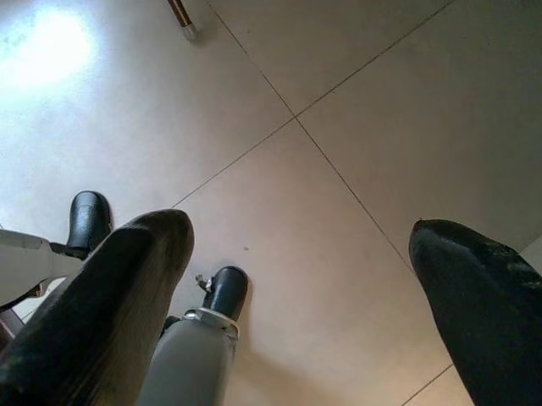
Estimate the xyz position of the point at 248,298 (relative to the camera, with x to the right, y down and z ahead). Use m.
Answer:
(-0.045, 0.186, 0.649)

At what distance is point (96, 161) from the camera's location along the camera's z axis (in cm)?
64.5

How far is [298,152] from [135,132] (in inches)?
12.40

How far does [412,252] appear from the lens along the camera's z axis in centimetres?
10.1

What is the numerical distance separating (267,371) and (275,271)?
7.46 inches

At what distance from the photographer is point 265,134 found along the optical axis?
2.172 ft

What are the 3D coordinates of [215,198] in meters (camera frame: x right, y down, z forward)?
(-0.108, -0.003, 0.653)

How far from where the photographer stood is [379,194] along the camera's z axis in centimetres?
66.7

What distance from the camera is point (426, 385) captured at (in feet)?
2.164

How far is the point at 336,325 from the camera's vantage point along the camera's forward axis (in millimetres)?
653

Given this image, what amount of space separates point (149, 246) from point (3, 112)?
2.519ft

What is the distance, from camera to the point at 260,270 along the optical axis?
2.138 ft

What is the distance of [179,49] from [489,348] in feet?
2.318

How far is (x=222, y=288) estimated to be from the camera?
0.611 meters

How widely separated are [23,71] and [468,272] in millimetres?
814

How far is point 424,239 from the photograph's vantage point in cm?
9.0

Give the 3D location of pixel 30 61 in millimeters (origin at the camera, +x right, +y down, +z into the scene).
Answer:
(-461, -265, 647)

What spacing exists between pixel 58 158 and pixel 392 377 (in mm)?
761
